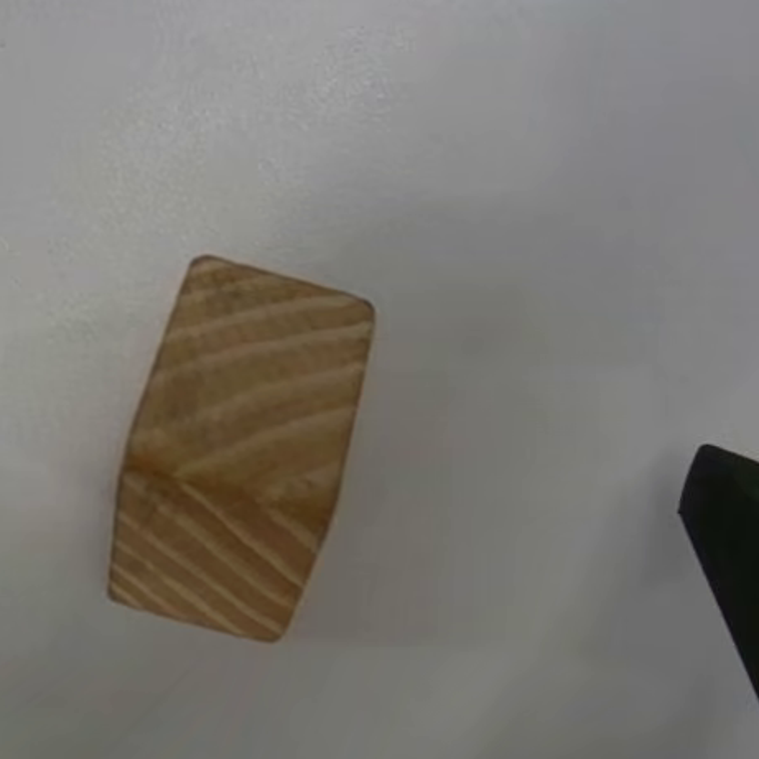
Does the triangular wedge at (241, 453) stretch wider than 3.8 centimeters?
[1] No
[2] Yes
1
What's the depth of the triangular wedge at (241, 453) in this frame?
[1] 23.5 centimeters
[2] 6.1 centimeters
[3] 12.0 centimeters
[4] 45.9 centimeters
3
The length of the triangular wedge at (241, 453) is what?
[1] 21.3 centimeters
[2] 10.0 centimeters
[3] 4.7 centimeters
3
